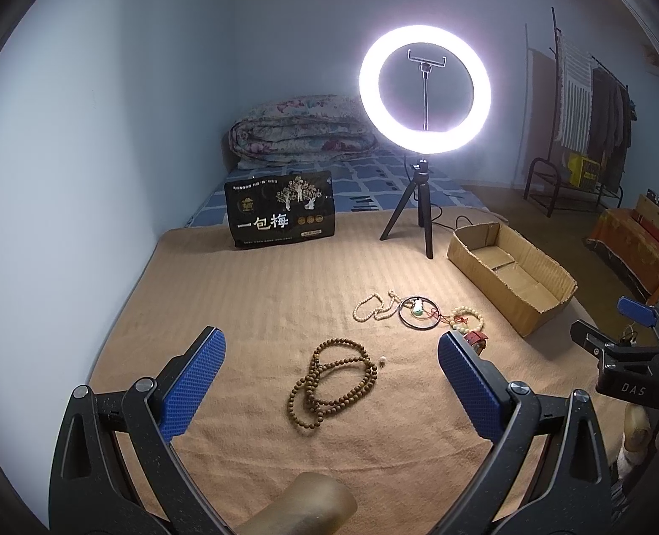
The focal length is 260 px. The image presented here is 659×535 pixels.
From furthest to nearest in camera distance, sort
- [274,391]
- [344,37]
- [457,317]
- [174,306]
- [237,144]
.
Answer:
[344,37] → [237,144] → [174,306] → [457,317] → [274,391]

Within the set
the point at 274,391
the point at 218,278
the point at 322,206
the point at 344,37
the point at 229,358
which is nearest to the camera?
the point at 274,391

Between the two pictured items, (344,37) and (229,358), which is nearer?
(229,358)

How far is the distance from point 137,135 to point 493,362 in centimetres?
85.4

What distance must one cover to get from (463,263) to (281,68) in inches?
59.84

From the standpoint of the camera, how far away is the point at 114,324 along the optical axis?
38.3 centimetres

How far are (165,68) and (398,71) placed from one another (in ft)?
2.197

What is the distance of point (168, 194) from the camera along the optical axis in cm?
62.7

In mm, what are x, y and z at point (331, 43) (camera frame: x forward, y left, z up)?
(1142, -12, 1354)

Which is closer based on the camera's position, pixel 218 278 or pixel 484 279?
pixel 484 279

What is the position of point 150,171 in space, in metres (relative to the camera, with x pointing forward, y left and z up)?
(0.528, 0.468, 0.246)

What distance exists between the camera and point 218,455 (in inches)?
8.93

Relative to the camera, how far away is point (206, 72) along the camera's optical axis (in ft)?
2.523

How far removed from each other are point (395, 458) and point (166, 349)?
36.3 cm

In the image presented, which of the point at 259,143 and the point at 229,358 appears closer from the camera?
the point at 229,358

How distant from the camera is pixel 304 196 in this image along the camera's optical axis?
54.5 centimetres

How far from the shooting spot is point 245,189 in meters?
0.510

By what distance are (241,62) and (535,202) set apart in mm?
2369

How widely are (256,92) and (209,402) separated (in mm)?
1635

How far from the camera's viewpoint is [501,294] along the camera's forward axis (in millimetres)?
364

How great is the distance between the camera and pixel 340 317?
0.404m

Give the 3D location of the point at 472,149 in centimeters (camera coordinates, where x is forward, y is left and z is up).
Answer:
(162.4, -109.6, 88.9)

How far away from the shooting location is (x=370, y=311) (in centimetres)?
41.3
